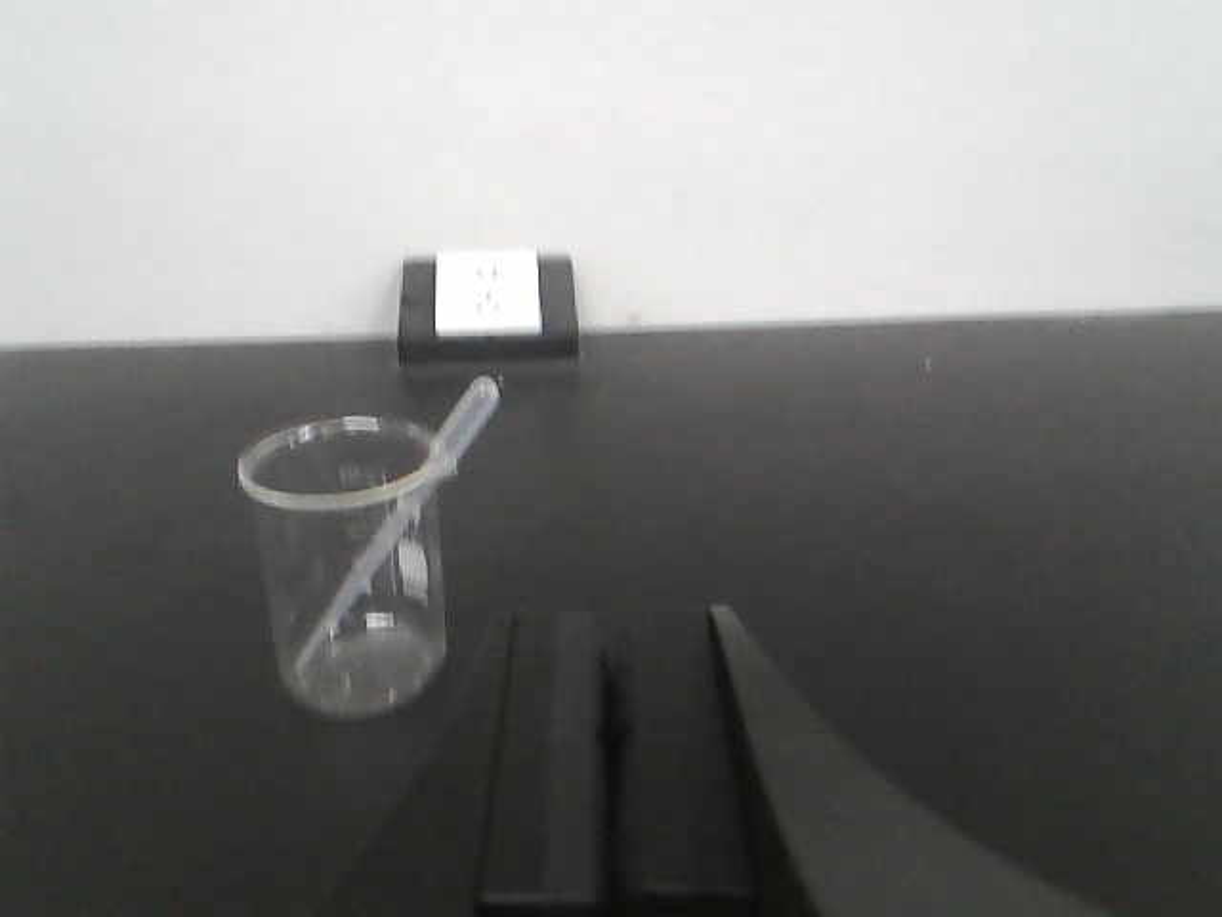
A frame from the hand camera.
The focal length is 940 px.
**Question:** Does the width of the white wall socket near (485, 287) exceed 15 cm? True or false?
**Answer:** false

